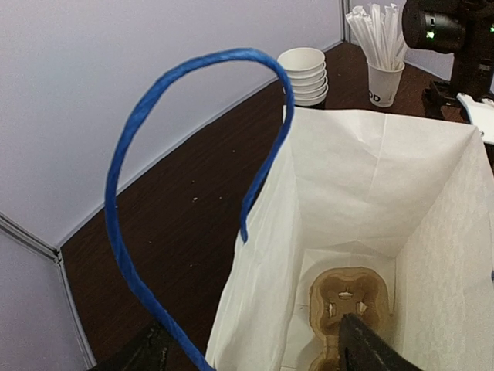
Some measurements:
Prompt: Which direction, left or right, aligns the end effector with the bag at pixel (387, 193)?
Response: right

Prompt: Operator check: the brown cup carrier left or right of TCP?
Response: right

Prompt: how far do I still have to push forward to be even with the brown cup carrier
Response: 19.2cm

Prompt: How much reach is still needed along the approach axis to get level with the bag?
Response: 15.5cm

